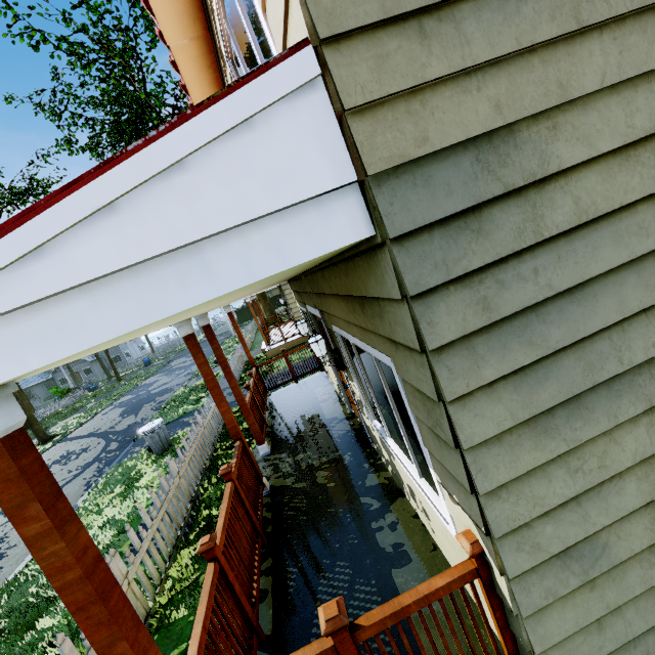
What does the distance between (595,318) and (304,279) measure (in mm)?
3722

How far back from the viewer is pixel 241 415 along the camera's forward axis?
33.2 ft

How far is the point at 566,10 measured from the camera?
134cm

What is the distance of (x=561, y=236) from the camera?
146 cm

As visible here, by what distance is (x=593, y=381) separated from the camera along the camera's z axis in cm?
156

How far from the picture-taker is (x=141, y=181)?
1152 mm

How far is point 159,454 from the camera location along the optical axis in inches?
368

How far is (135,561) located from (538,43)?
19.5ft

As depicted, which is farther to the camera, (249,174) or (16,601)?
(16,601)

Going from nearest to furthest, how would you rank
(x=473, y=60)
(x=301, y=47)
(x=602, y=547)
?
(x=301, y=47) < (x=473, y=60) < (x=602, y=547)

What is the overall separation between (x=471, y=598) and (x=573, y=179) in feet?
9.64

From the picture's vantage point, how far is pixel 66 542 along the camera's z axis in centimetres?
139

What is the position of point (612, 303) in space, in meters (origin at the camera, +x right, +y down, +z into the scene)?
(1.34, -0.11, 1.54)

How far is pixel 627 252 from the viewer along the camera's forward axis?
1.51m

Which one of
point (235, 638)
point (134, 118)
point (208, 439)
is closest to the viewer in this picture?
point (235, 638)

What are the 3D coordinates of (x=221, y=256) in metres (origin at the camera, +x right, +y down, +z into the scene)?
(-0.41, -0.27, 1.26)

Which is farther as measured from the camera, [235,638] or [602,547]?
[235,638]

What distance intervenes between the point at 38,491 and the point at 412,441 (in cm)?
224

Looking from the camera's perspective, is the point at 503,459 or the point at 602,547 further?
the point at 602,547

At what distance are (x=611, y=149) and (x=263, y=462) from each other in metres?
5.87

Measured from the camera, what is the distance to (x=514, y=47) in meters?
1.31

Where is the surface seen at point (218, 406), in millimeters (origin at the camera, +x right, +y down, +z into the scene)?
(-1530, 1113, 4598)

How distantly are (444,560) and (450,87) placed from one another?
3.43 meters
